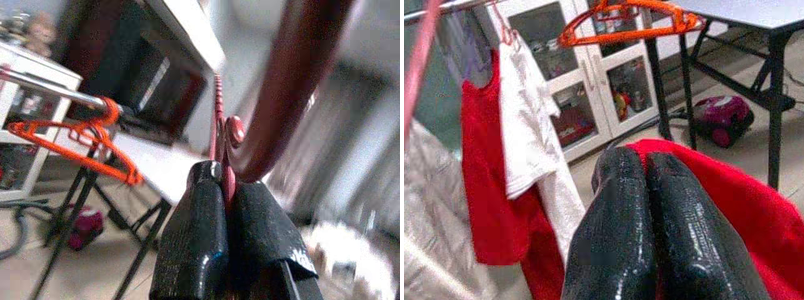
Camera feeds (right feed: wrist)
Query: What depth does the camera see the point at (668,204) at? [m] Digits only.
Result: 0.070
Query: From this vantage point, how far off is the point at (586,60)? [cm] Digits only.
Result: 135.8
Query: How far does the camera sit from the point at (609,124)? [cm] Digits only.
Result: 151.6
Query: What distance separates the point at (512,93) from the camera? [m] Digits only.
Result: 0.580
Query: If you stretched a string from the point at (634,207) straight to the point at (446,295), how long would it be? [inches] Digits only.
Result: 24.1
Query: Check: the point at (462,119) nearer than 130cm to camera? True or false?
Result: True
